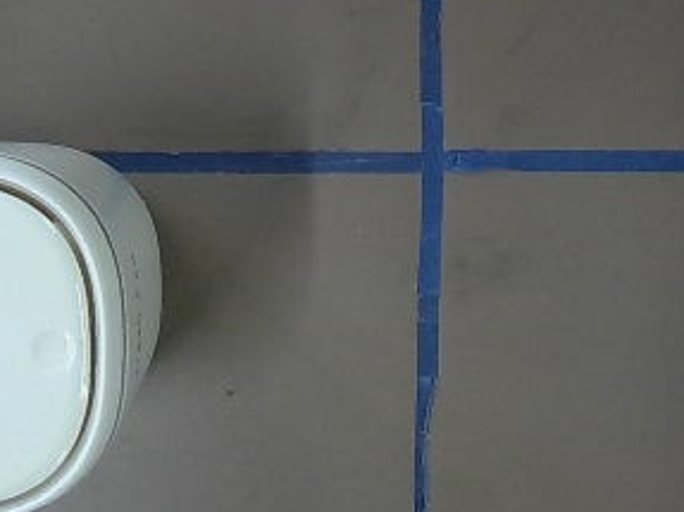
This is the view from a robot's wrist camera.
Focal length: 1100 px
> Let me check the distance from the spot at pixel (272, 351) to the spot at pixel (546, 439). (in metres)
0.137
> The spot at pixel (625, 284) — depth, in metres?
0.515
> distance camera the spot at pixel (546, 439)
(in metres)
0.528
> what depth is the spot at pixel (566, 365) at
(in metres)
0.522
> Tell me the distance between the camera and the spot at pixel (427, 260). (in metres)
0.514
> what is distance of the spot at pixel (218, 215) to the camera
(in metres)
0.511
